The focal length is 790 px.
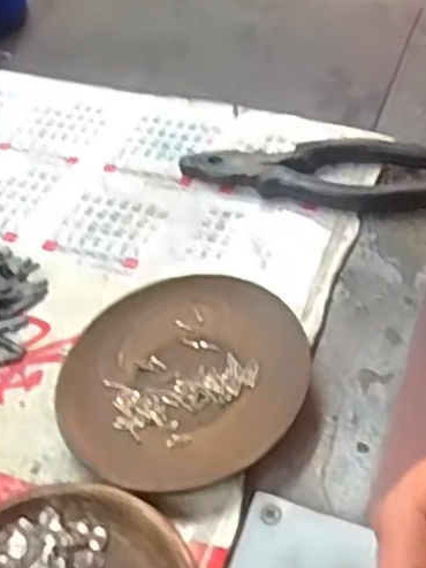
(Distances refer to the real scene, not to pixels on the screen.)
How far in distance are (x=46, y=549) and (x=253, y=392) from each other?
10.8 centimetres

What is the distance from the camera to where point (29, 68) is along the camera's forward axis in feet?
1.944

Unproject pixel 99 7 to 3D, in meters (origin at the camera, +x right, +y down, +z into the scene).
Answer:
(-0.094, -0.230, 0.645)

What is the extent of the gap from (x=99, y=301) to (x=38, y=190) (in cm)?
10.8

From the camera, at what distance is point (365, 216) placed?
44.7cm

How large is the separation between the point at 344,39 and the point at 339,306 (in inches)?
9.68

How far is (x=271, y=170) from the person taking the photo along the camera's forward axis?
1.530ft

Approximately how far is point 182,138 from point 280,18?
0.154 metres

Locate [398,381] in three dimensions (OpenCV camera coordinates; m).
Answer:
(0.089, 0.046, 0.376)

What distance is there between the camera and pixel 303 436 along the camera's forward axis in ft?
1.200

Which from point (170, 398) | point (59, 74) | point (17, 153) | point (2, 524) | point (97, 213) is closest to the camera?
point (2, 524)

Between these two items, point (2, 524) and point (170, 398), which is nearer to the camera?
point (2, 524)

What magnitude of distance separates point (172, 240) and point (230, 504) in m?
0.166

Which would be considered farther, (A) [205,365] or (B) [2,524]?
(A) [205,365]

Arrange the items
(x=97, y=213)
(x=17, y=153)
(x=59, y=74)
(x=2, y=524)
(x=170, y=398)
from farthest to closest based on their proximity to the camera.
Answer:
(x=59, y=74) > (x=17, y=153) > (x=97, y=213) > (x=170, y=398) > (x=2, y=524)

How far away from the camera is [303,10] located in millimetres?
604

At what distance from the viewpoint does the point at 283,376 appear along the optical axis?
14.68 inches

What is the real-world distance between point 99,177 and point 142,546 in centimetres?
24.6

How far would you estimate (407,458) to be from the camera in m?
0.352

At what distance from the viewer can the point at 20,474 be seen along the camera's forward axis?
37.2cm

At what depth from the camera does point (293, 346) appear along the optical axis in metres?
0.379

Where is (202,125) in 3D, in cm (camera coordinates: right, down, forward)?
(-0.7, -10.6, 52.2)

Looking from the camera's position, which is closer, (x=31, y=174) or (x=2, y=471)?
(x=2, y=471)
